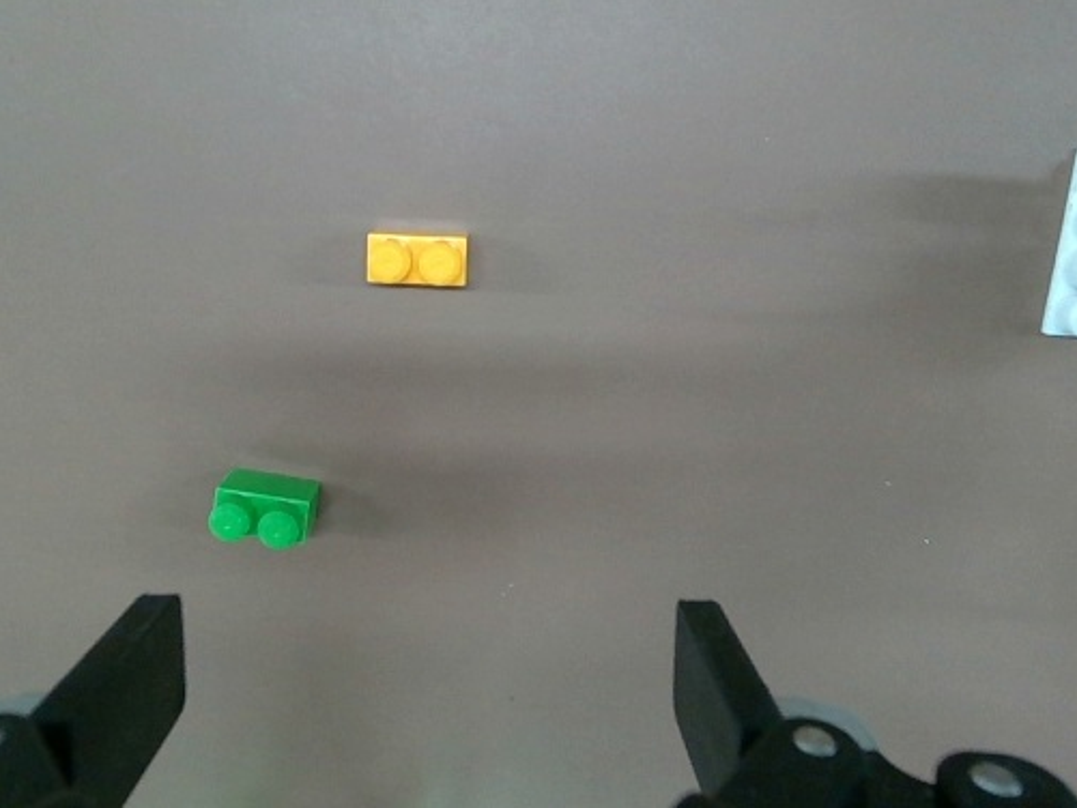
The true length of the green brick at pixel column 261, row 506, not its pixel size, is 0.065 m.
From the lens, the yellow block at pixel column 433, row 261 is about 0.525 m away.
